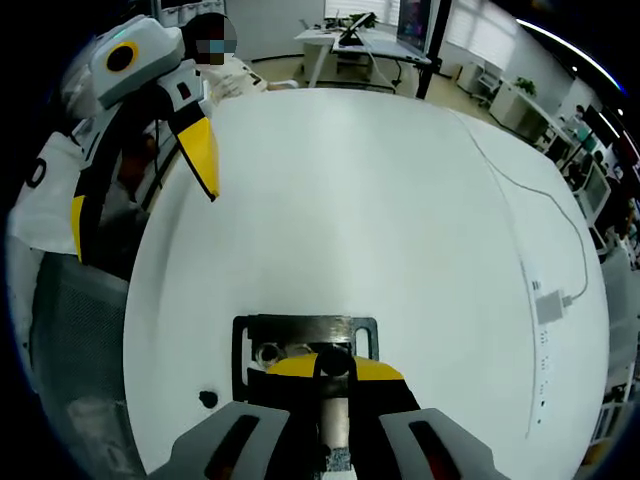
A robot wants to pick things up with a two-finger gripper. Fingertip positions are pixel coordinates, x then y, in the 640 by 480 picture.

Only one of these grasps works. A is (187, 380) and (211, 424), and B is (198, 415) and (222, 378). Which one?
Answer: B

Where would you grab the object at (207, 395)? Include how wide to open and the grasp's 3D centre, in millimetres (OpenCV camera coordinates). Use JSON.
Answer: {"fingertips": [[199, 381], [220, 416]], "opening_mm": 42, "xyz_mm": [-119, 143, 150]}

